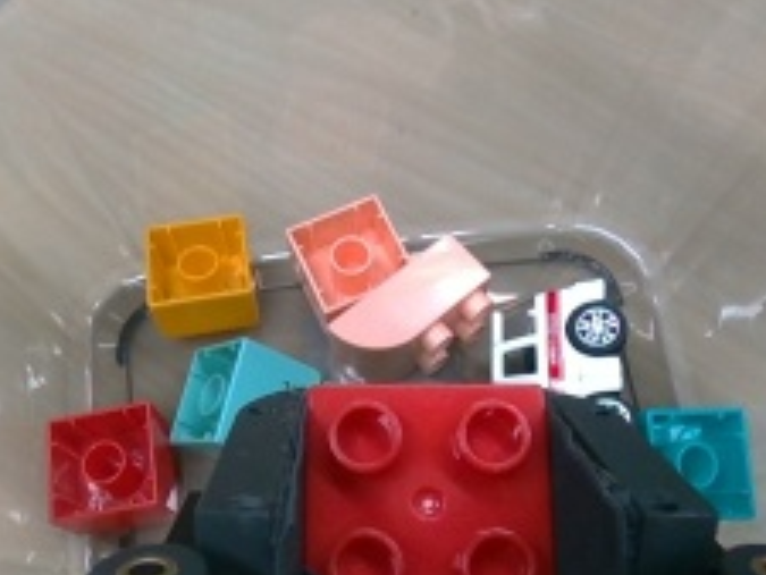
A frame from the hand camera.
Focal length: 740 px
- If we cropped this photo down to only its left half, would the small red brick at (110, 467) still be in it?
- yes
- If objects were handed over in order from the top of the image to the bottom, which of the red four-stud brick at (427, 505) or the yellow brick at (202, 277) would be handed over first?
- the yellow brick
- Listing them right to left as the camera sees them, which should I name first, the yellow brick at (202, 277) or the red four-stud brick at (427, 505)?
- the red four-stud brick
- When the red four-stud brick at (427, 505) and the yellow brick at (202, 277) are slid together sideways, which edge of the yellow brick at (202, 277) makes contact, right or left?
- right
